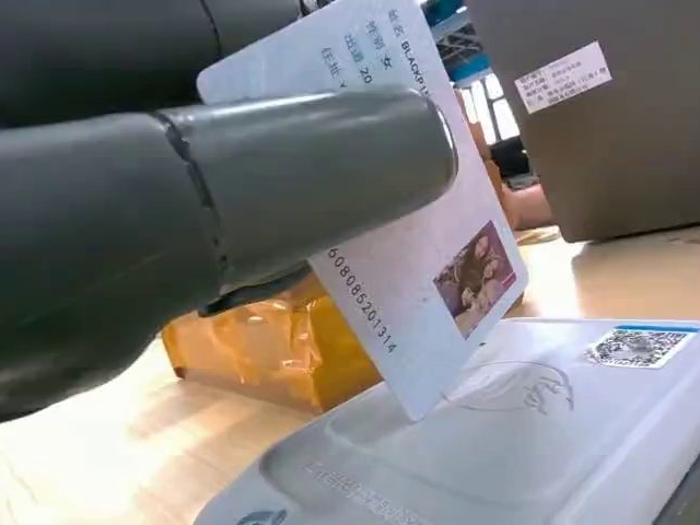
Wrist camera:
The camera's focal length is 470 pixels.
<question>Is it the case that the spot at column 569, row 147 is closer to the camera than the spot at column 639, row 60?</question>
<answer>No</answer>
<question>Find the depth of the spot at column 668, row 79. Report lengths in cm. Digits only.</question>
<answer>29.3</answer>
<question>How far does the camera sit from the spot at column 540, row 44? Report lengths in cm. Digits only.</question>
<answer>32.6</answer>
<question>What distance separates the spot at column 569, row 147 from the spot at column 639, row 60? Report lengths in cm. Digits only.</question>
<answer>7.5</answer>
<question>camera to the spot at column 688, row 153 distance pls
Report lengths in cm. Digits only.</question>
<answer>30.8</answer>
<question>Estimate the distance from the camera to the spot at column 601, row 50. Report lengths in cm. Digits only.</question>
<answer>30.7</answer>
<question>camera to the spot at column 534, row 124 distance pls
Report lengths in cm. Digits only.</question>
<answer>35.7</answer>
